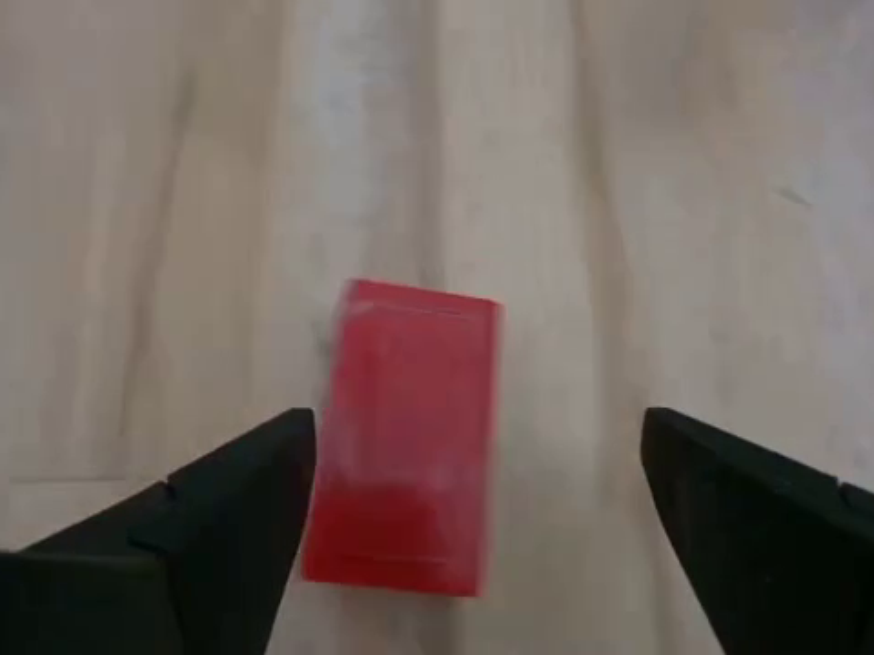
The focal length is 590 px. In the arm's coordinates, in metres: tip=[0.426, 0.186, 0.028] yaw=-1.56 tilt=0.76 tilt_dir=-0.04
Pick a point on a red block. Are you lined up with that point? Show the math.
Red block: pixel (403, 437)
Spot straight below the gripper: (472, 437)
Gap right in the image ~ -0.014 m
Gap up in the image ~ 0.000 m
Image right, in the arm's axes = (cos(yaw), sin(yaw)) = (cos(-1.56), sin(-1.56)) = (0.011, -1.000)
Image up, in the arm's axes = (-sin(yaw), cos(yaw)) = (1.000, 0.011)
Move = gap right * image right + gap up * image up = -0.014 * (0.011, -1.000) + 0.000 * (1.000, 0.011) = (0.000, 0.014) m
Goal = tip + move = (0.426, 0.186) + (0.000, 0.014) = (0.426, 0.200) m
Length of the move = sqrt(0.000**2 + 0.014**2) = 0.014 m
Lined up (within 0.02 m)? 0.014 < 0.02, so yes
